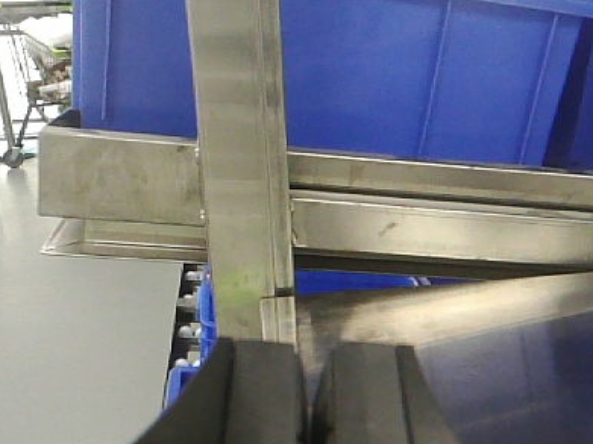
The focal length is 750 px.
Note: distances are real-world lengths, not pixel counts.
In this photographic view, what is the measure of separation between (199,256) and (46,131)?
15.6 cm

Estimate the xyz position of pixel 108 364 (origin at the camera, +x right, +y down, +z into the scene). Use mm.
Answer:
(-490, 372, 1948)

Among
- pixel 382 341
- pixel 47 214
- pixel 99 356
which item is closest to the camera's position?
pixel 382 341

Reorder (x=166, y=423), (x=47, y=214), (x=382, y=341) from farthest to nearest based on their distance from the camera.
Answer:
(x=47, y=214) → (x=382, y=341) → (x=166, y=423)

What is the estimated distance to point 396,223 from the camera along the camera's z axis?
59.9cm

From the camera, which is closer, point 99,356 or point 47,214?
point 47,214

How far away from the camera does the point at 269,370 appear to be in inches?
4.10

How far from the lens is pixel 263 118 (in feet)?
1.718

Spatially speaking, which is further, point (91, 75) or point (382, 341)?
point (91, 75)

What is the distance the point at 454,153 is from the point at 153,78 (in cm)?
27.5

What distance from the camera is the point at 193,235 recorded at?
0.598m

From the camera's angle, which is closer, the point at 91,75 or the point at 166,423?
the point at 166,423

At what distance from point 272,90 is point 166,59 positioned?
15.1 cm

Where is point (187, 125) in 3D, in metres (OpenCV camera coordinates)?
(-0.093, -0.083, 0.635)

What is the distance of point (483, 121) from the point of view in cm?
67.8

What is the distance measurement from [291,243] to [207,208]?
0.237ft

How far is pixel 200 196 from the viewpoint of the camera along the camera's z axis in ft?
1.822

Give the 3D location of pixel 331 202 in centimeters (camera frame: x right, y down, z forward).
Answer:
(2.7, -1.5, 58.2)

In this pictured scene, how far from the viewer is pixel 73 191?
1.941 feet

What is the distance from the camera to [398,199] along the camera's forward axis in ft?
1.966

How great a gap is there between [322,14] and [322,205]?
0.548ft

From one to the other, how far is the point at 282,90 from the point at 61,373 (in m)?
1.574

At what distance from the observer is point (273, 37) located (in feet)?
1.656
